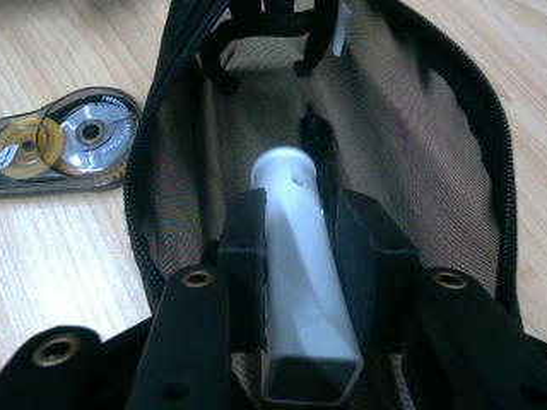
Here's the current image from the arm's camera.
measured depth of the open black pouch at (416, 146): 176 mm.
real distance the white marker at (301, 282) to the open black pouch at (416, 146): 118 mm.
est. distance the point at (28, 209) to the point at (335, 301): 145 mm.
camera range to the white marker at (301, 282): 86 mm.
